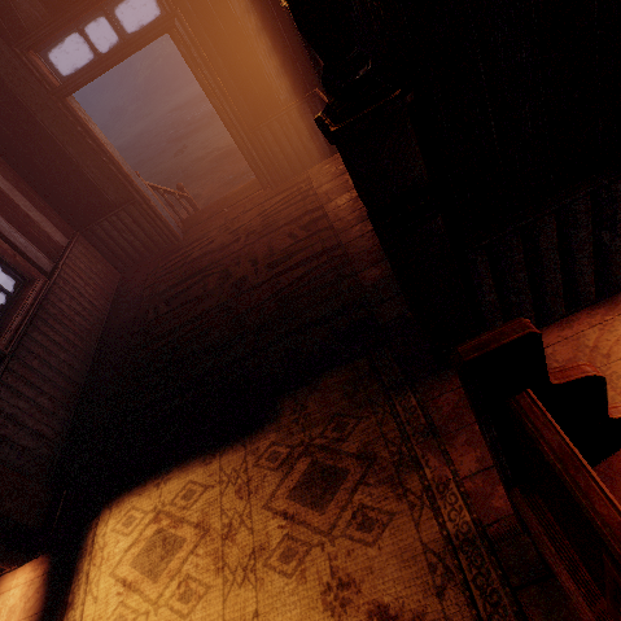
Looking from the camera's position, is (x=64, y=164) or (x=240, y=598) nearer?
(x=240, y=598)

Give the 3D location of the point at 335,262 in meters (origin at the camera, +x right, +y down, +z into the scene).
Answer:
(0.23, -0.46, 3.92)

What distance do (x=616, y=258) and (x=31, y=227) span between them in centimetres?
577

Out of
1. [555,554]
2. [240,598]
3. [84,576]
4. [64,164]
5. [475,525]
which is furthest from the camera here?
[64,164]

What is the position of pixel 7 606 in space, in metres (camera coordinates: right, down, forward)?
(-2.13, 2.06, 2.98)

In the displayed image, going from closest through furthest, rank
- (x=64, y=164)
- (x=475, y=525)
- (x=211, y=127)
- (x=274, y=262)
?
(x=475, y=525), (x=274, y=262), (x=64, y=164), (x=211, y=127)

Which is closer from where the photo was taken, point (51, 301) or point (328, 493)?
point (328, 493)

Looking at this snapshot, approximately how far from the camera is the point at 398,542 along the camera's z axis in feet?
6.86

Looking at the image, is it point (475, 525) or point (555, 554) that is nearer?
point (555, 554)

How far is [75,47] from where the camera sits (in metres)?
44.2

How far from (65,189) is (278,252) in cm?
314

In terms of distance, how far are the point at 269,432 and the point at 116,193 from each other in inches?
168

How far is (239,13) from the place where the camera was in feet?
14.9

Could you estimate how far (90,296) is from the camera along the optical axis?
534cm

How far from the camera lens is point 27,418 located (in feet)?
12.3

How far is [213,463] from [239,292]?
1863 mm

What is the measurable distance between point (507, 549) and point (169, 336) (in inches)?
137

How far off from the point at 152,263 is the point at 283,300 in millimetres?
2949

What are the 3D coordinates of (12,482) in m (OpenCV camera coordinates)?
(-2.10, 1.21, 2.96)

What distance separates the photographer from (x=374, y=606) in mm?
1964

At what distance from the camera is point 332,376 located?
300cm

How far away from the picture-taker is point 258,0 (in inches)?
177

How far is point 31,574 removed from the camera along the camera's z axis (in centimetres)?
307
